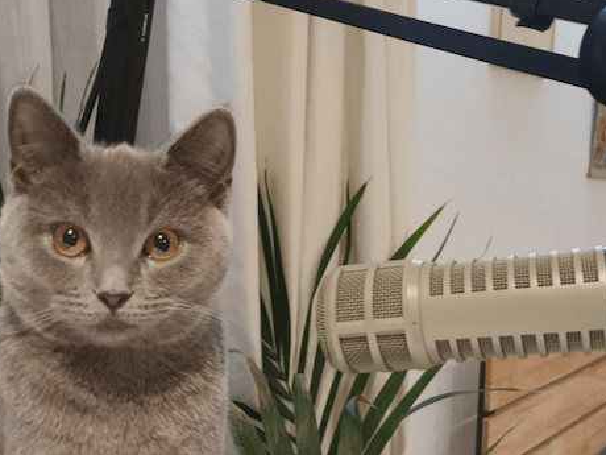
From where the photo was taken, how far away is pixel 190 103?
0.73m

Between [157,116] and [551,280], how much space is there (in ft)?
1.75

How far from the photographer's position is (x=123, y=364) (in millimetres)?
482

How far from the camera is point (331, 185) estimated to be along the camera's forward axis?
1.00m

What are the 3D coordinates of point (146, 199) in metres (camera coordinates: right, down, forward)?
(-0.12, -0.02, 0.48)

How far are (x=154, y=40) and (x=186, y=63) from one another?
5cm

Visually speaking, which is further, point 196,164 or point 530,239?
point 530,239

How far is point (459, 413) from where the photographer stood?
1526mm

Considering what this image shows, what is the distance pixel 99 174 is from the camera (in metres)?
0.48

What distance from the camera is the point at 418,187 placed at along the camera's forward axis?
1.35 meters

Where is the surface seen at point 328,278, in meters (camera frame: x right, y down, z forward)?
(0.02, 0.03, 0.35)

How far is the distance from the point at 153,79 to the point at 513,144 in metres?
1.17

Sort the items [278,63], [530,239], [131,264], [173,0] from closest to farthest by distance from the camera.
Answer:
[131,264]
[173,0]
[278,63]
[530,239]

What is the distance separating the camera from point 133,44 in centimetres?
52

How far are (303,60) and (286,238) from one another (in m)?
0.28

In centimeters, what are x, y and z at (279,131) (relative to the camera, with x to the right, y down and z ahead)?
(-3, -15, 93)

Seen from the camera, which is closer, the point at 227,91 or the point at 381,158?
the point at 227,91

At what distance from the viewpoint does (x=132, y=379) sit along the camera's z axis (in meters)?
0.48

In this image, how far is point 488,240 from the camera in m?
1.57

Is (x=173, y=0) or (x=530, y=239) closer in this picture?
(x=173, y=0)

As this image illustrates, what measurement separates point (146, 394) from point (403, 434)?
2.55 feet

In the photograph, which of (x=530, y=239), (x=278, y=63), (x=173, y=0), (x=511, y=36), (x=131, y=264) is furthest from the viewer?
(x=530, y=239)

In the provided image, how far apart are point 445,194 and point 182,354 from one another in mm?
1058
